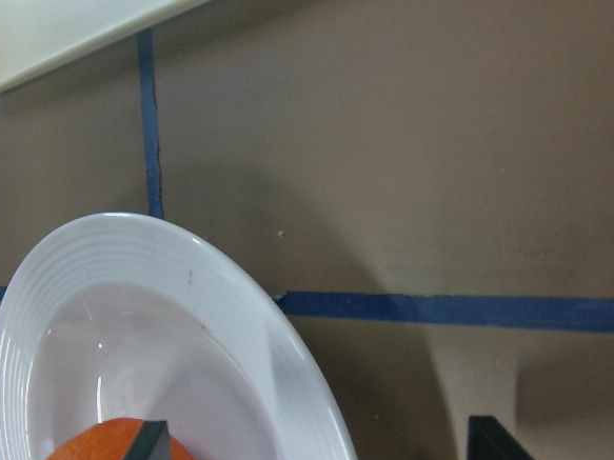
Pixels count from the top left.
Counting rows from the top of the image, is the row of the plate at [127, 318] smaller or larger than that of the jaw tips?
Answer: smaller
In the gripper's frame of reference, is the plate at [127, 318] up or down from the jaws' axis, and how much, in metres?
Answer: up 0.021 m
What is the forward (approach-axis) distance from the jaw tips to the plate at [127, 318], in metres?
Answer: 0.064 m
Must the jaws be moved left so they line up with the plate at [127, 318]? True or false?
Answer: true
